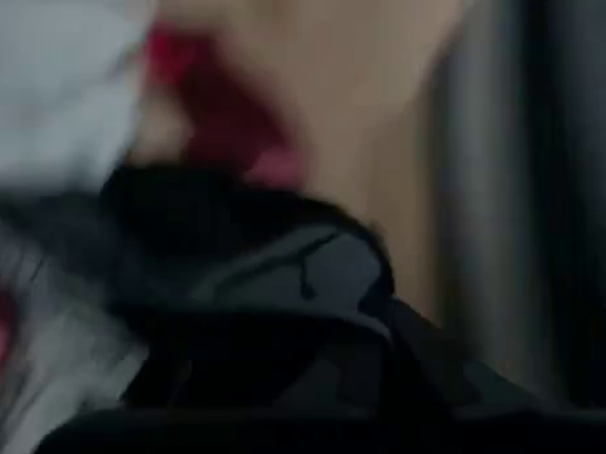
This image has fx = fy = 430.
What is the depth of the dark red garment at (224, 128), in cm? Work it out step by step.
Actual size ≈ 13.4 cm
Opposite edges: (149, 39), (273, 186)
Size in pixels = √((273 - 149)² + (186 - 39)²) = 192 px
Depth = focal length · actual size / size in pixels = 430 · 13.4 / 192 = 30.0 cm
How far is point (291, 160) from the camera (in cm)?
30.5
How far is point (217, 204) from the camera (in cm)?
26.1
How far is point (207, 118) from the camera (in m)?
0.306
